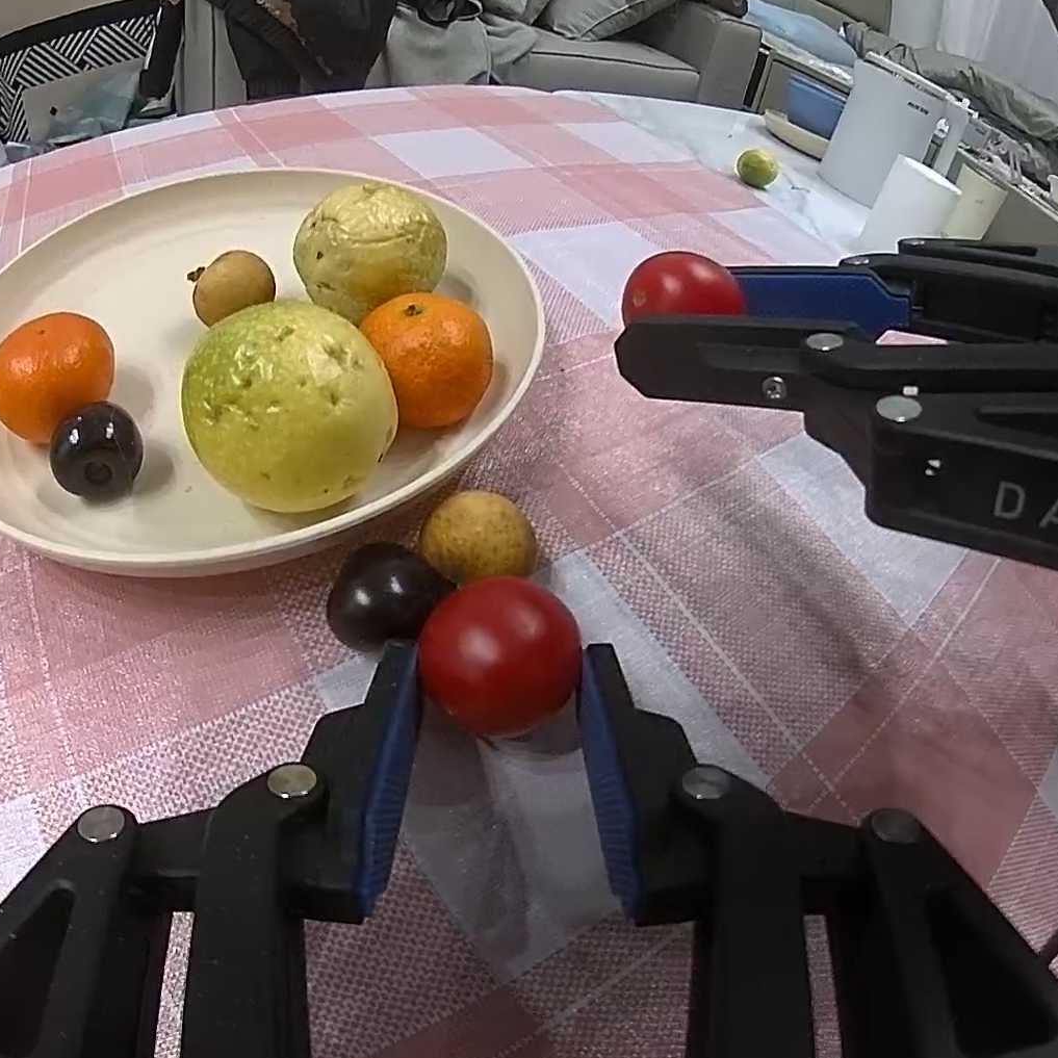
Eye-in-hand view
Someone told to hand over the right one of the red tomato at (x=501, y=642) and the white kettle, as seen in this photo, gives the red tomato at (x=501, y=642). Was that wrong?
Yes
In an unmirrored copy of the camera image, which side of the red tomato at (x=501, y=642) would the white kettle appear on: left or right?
Right
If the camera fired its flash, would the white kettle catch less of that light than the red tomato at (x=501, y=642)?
Yes
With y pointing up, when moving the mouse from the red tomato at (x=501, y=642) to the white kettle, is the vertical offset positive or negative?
Positive
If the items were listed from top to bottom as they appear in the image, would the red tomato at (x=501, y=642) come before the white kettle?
No
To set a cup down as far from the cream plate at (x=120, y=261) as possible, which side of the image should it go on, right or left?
Right
